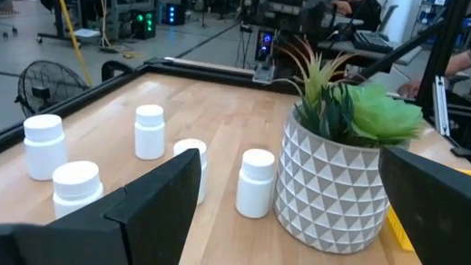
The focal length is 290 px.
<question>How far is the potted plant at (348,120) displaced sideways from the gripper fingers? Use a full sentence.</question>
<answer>Centering the tool tip on the potted plant at (348,120) calls for a sideways translation of 68 mm to the right.</answer>
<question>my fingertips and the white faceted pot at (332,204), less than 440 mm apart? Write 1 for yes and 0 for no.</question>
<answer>1</answer>
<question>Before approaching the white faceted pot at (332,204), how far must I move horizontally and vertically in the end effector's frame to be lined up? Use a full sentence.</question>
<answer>The alignment correction needed for the white faceted pot at (332,204) in the gripper frame is 58 mm to the right and 130 mm down.</answer>
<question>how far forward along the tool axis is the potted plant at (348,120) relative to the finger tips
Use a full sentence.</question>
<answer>Along the tool axis, the potted plant at (348,120) sits beyond the tool tip by 148 mm.</answer>
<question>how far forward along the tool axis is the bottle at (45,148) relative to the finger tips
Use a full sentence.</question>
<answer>The forward distance from the fingertips along the approach axis to the bottle at (45,148) is 202 mm.</answer>
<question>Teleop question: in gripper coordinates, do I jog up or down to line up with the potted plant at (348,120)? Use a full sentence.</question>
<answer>In the end effector's frame, pointing straight at the potted plant at (348,120) requires the gripper to move down.</answer>
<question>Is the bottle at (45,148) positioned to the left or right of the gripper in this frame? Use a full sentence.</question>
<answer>In this image, the bottle at (45,148) sits on the gripper's left.</answer>
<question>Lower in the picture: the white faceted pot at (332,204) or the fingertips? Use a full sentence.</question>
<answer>In the picture, the white faceted pot at (332,204) appears lower than the fingertips.</answer>
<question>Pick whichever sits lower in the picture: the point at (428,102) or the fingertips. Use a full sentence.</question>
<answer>The fingertips are lower in the picture.</answer>
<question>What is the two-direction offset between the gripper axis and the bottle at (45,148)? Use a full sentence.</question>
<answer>The alignment correction needed for the bottle at (45,148) in gripper coordinates is 260 mm to the left and 107 mm down.</answer>
